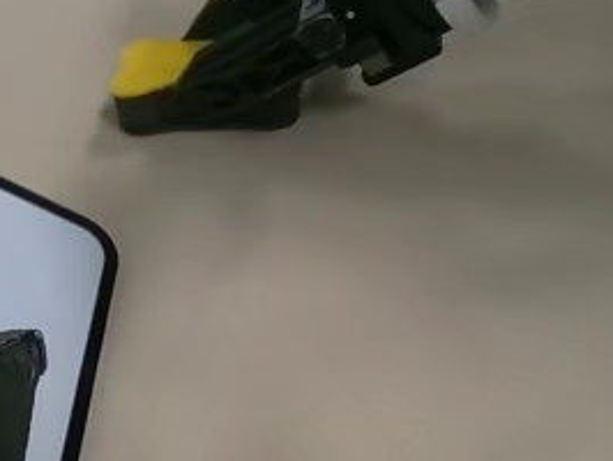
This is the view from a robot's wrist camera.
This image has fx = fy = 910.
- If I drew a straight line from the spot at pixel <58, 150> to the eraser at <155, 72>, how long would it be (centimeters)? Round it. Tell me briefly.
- I get 4 centimetres.
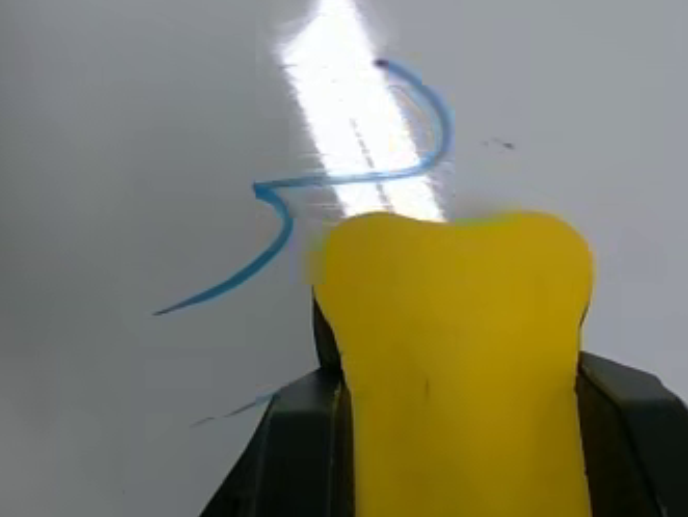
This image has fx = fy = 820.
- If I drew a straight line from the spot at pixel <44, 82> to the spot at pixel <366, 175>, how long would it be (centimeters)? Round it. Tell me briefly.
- I get 5 centimetres.
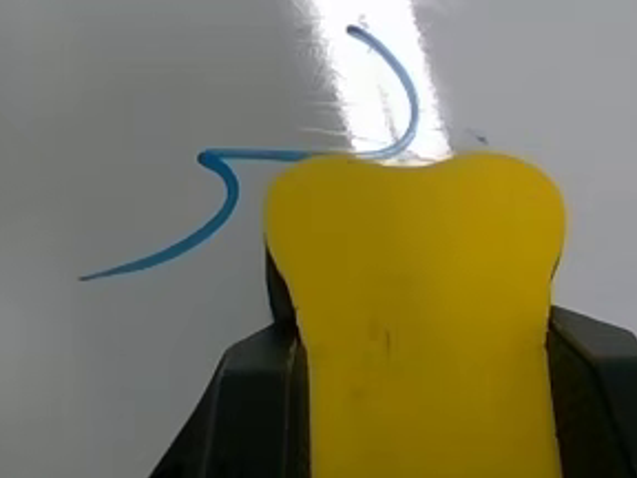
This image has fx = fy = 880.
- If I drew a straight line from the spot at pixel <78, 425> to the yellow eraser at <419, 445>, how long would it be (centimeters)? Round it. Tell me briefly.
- I get 6 centimetres.
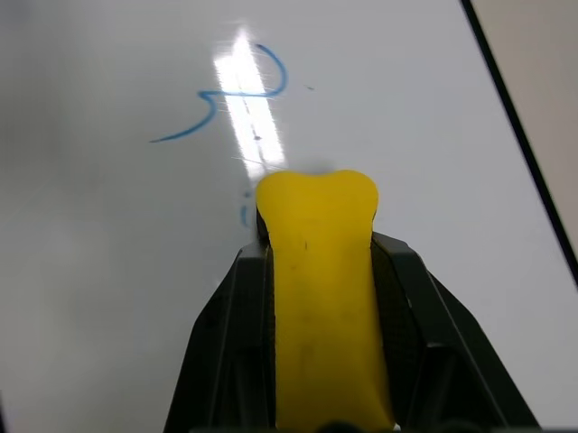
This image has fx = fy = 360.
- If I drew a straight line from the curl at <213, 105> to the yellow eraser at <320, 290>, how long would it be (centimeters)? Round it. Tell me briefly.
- I get 8 centimetres.
